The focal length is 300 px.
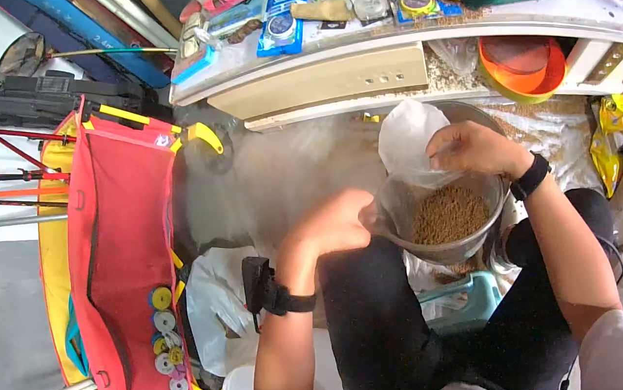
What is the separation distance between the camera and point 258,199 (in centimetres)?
106.4

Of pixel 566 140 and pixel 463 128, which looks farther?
pixel 566 140

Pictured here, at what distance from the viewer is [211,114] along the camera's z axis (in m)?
1.235

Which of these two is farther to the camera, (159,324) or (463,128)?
(159,324)

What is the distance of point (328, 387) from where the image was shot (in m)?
0.600

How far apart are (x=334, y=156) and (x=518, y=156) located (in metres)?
0.705

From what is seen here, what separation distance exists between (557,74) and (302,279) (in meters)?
0.796

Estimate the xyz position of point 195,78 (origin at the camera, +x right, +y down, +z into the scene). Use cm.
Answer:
(-29.5, -29.2, 67.0)

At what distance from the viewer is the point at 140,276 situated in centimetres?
69.4

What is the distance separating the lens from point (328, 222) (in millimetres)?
342

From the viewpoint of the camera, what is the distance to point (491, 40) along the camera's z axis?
579mm

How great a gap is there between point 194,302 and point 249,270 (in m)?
0.718

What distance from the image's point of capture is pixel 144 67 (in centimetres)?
113.8

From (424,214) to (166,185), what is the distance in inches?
28.95

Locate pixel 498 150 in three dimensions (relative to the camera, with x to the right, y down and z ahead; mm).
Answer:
(211, -55, 291)

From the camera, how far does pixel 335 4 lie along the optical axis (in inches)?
19.84

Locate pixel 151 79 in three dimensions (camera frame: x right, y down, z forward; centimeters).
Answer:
(-74.7, -53.6, 117.0)

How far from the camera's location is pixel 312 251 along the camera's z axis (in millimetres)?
332

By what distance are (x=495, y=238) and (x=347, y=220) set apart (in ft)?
1.874

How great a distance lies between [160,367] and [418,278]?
814mm
